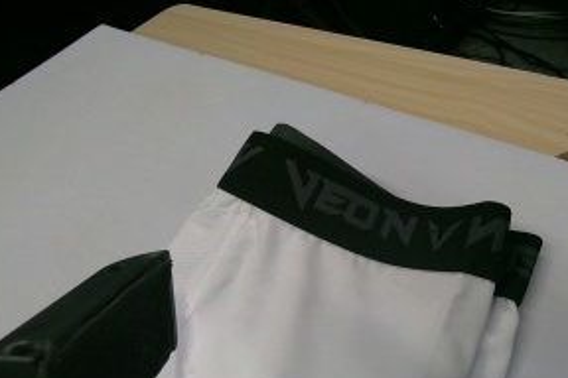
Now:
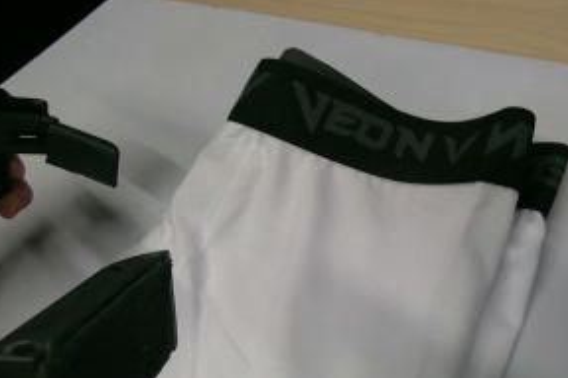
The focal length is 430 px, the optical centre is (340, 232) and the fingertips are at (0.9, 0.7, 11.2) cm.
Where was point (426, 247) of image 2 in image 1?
[409, 329]
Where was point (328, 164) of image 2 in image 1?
[317, 241]
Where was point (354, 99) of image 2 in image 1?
[343, 179]
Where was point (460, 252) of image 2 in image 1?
[441, 339]
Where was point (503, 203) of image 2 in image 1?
[482, 295]
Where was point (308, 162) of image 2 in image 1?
[297, 238]
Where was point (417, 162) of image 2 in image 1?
[401, 245]
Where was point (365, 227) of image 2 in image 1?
[351, 306]
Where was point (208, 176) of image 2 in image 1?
[196, 242]
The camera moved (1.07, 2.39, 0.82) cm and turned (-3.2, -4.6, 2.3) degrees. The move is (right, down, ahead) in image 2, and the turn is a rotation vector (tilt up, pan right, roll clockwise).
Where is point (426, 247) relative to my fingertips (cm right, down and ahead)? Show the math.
In image 1: (409, 329)
Lens distortion: small
With the camera's turn undone = (409, 329) rotated by (3.2, 4.6, -2.3) degrees = (447, 302)
Shift in y = 302 − 247 = 55 px
Pixels from centre = 302 − 232 = 70 px
Depth = (focal length × move down − pixels from centre × move ahead) / shift = (430 × 2.39 − 70 × 0.82) / 55 = (1027.7 − 57.4) / 55 = 970.3 / 55 = 17.6 cm
Right of the camera = (x − centre x) × depth / focal length = (426 − 340) × 17.6 / 430 = 3.5 cm
Down from the camera = (y − centre y) × depth / focal length = (247 − 232) × 17.6 / 430 = 0.6 cm
Offset = (right, down, depth) − fingertips = (3.5, 0.6, 17.6) − (0.9, 0.7, 11.2) = (2.6, -0.1, 6.4) cm
Between the fingers? no
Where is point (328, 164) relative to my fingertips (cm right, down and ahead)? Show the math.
In image 1: (317, 241)
Lens distortion: small
With the camera's turn undone = (317, 241) rotated by (3.2, 4.6, -2.3) degrees = (351, 217)
Shift in y = 217 − 164 = 53 px
Pixels from centre = 217 − 232 = -15 px
Depth = (focal length × move down − pixels from centre × move ahead) / shift = (430 × 2.39 − (-15) × 0.82) / 53 = (1027.7 − (-12.3)) / 53 = 1040 / 53 = 19.6 cm
Right of the camera = (x − centre x) × depth / focal length = (328 − 340) × 19.6 / 430 = -0.5 cm
Down from the camera = (y − centre y) × depth / focal length = (164 − 232) × 19.6 / 430 = -3.1 cm
Offset = (right, down, depth) − fingertips = (-0.5, -3.1, 19.6) − (0.9, 0.7, 11.2) = (-1.4, -3.8, 8.4) cm
Between the fingers? no
